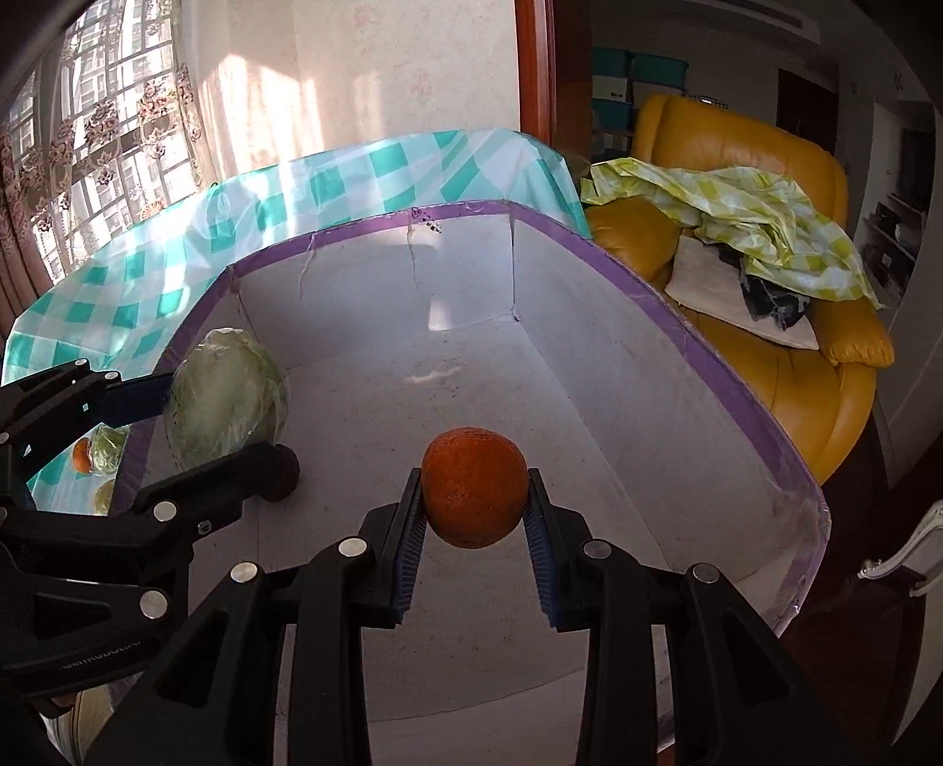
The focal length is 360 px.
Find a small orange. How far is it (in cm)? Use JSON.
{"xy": [472, 477], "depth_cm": 9.6}
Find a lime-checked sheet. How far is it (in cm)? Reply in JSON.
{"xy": [748, 208], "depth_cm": 64.3}
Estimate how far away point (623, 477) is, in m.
0.21
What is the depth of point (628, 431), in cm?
20.2
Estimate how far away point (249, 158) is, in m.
0.78
